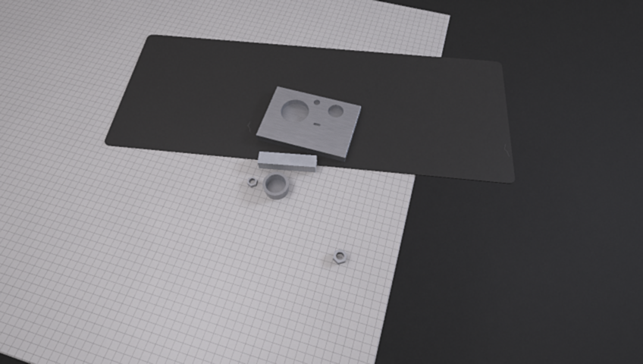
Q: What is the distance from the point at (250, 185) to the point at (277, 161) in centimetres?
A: 4.8
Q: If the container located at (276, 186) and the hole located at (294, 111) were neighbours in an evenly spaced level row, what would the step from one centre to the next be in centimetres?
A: 12.3
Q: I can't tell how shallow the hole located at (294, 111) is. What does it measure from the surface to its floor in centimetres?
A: 1.0
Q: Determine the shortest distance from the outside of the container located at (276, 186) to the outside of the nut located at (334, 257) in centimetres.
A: 10.2
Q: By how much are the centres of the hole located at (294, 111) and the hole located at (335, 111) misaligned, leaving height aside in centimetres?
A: 6.0
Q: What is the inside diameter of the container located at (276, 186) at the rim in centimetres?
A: 2.8
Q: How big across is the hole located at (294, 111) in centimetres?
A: 4.2
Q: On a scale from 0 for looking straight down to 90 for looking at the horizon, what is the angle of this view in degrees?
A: 27
